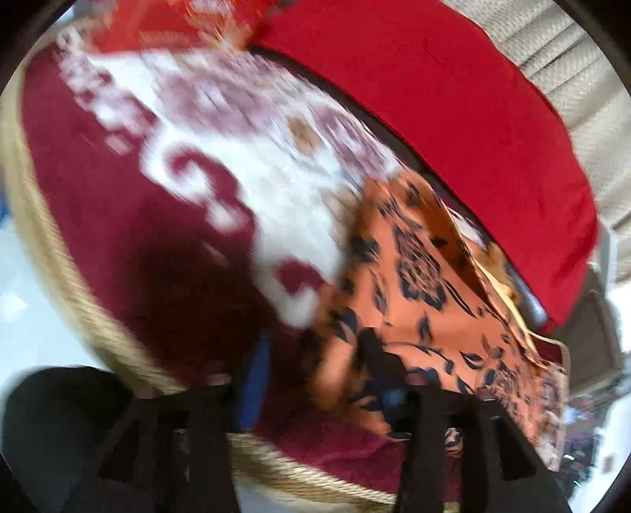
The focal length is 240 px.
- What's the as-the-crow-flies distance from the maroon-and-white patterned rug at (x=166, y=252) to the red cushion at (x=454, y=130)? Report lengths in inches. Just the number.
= 21.3
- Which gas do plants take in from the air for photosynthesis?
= Carbon dioxide
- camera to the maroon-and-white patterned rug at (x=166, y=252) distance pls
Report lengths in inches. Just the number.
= 4.0
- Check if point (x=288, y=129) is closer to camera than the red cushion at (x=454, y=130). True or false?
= true
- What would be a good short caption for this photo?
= Gripper reaching toward a floral cloth
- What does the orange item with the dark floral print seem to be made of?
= Thin, silky fabric
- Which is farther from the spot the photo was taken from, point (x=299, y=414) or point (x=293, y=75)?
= point (x=293, y=75)
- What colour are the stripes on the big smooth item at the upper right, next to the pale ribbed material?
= It has no stripes; it's plain red
